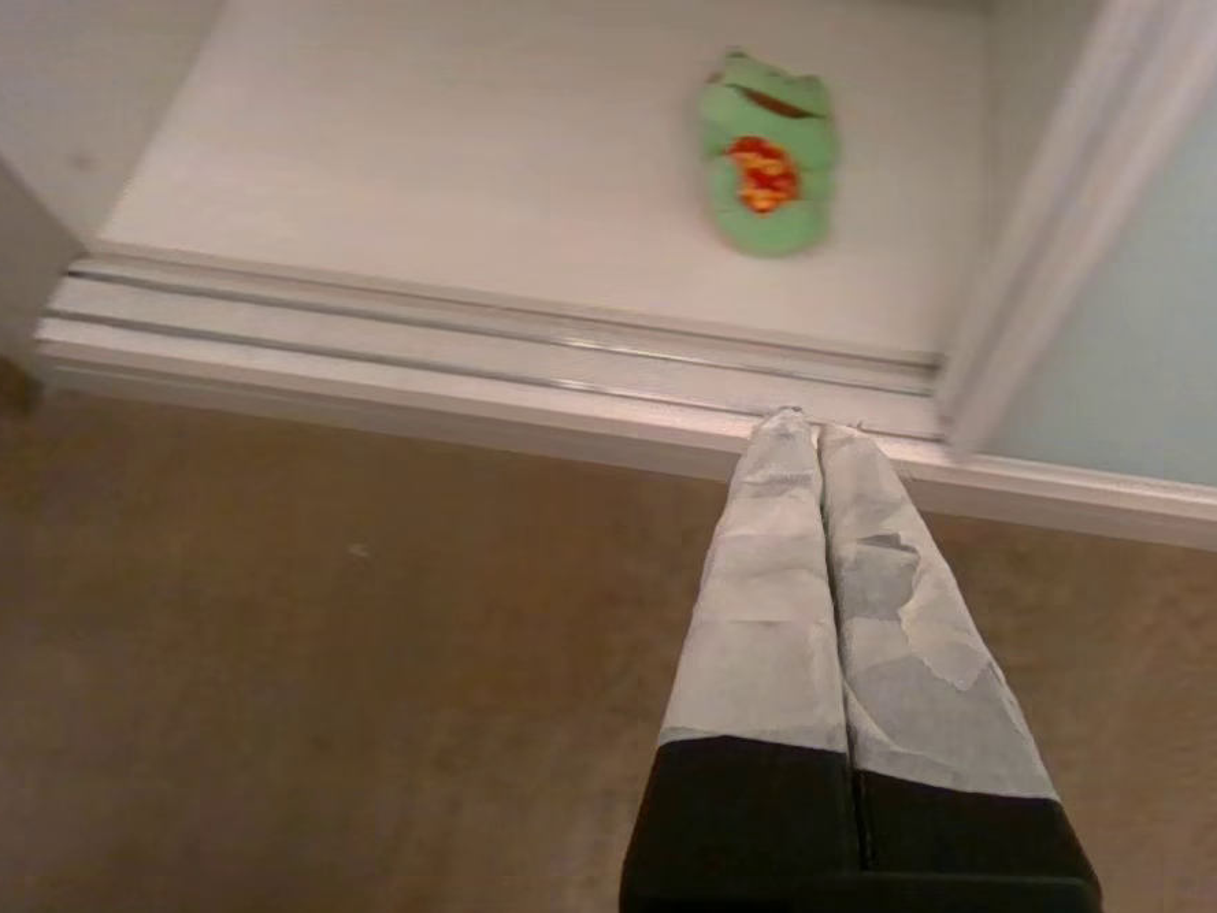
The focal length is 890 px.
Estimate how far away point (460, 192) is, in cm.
77.2
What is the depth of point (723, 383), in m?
0.721
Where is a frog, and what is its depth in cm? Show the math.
Position in the image: (771, 152)
Edges: (760, 62), (782, 255)
Apparent size = sqrt((782 - 760)**2 + (255 - 62)**2) = 194 px
Physical size ~ 16.6 cm
Distance = focal length * physical size / apparent size = 890 * 16.6 / 194 = 76.2 cm
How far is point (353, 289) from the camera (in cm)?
73.8
